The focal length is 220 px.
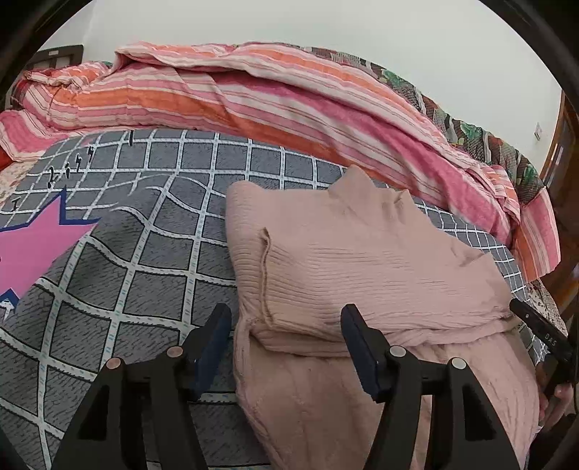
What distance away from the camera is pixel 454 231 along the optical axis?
32.7 centimetres

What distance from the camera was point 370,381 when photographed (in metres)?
0.066

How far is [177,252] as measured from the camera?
146 mm

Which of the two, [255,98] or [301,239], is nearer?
[301,239]

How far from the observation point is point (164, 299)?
11.5cm

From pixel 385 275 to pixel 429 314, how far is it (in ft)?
0.155

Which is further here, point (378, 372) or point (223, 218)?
point (223, 218)

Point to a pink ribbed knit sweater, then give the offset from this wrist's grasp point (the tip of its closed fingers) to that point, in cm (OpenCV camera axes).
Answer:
[355, 260], offset (5.3, -2.7, 3.2)

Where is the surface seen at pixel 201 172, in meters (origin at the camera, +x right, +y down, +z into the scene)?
(-0.097, -0.090, 0.231)

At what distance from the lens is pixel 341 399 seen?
0.290ft

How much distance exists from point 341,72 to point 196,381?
44.1cm

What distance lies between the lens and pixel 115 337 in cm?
8.4

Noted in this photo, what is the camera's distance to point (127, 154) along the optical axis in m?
0.198

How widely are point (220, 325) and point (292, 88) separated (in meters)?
0.339

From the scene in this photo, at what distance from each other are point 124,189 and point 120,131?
4.49 inches

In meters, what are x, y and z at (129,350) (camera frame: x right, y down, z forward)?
(-0.079, 0.050, 0.083)

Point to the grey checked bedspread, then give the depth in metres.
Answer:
(145,224), 0.142 metres

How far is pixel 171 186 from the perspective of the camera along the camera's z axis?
179 mm

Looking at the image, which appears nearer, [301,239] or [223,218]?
[301,239]
